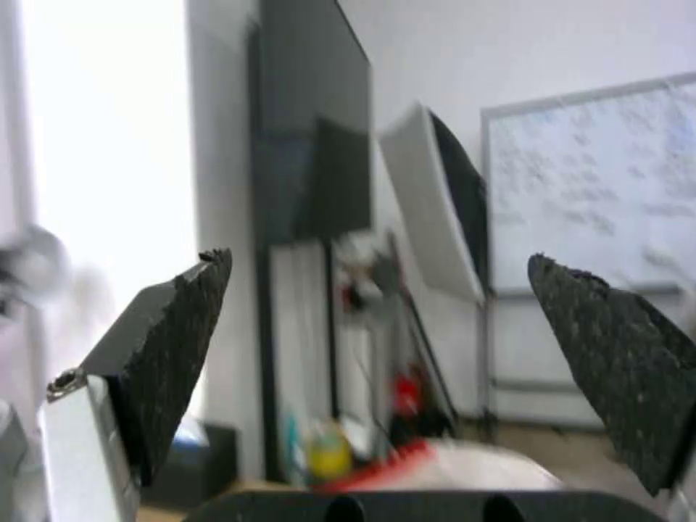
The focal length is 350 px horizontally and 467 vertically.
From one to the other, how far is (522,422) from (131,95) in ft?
9.290

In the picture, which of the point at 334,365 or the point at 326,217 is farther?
the point at 334,365

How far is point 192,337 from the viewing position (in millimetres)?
96

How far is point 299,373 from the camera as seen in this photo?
1.183m

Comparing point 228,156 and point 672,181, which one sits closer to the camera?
point 228,156

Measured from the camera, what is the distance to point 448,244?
1.555 meters

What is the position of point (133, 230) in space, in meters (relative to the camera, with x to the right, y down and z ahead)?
(-0.539, -0.053, 0.870)

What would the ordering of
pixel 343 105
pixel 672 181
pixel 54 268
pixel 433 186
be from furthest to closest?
pixel 672 181 > pixel 433 186 > pixel 343 105 > pixel 54 268

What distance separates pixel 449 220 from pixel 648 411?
4.578 ft

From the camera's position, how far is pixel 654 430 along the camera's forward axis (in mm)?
77

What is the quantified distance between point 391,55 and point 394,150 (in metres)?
1.566

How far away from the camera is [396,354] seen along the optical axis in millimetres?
2600

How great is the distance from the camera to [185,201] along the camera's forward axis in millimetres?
818

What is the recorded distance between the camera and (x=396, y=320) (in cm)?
244.0

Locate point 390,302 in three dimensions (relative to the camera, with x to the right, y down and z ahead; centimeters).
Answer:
(26.0, 20.8, 228.1)

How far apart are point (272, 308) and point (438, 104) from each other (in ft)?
7.706

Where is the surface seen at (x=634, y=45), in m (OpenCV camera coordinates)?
(1.935, -1.093, 2.387)

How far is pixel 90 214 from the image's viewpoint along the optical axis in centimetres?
90.8

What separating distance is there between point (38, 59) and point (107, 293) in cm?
49.9

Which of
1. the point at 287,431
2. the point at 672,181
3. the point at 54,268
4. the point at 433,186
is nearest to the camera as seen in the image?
the point at 54,268

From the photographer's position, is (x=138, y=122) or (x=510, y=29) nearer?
(x=138, y=122)

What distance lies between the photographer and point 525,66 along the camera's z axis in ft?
8.552

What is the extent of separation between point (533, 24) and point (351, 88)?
6.752 feet
